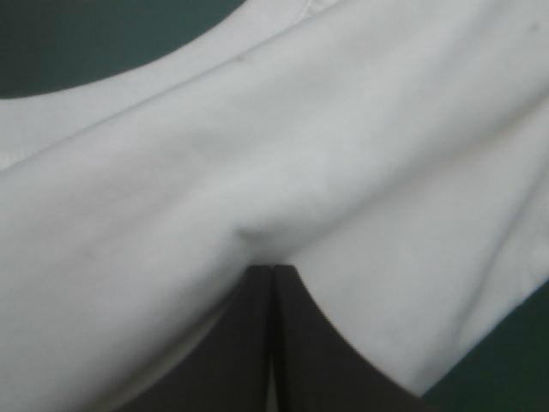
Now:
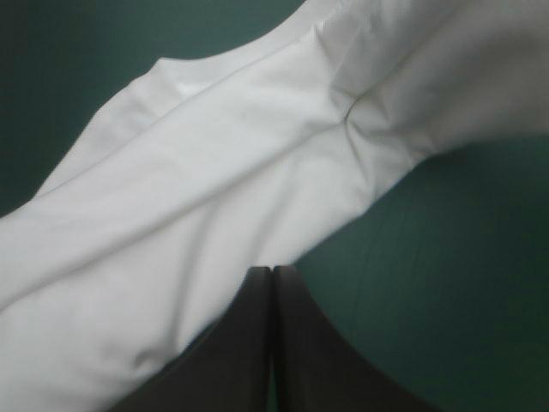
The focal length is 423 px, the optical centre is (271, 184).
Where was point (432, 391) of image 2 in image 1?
out of view
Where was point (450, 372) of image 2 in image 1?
out of view
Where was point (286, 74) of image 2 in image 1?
[206, 161]
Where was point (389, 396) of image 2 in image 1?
on the gripper
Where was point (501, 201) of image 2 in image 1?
out of view
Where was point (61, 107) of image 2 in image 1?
out of view
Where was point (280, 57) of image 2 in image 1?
[193, 121]
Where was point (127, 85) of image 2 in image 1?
out of view
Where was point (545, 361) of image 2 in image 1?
out of view
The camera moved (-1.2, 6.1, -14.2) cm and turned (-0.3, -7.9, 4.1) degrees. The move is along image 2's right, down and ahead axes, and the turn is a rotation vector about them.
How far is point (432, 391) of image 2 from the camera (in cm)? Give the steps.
Same point in image 1: out of view, so can't triangulate
Depth ≈ 26.1 cm
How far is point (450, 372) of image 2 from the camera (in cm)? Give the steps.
Same point in image 1: out of view, so can't triangulate
Depth ≈ 26.3 cm
